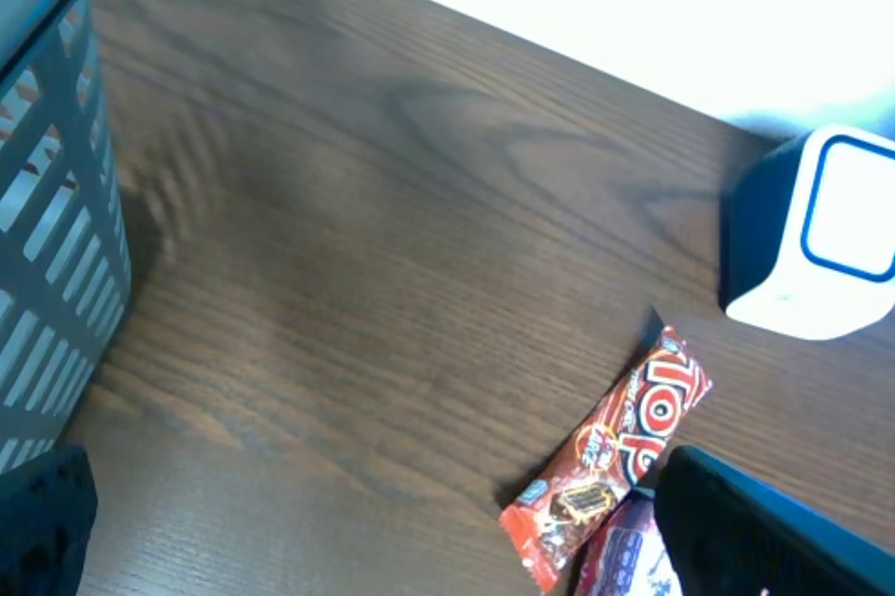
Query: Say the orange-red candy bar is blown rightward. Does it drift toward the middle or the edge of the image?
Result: The edge
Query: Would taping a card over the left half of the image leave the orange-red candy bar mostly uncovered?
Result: Yes
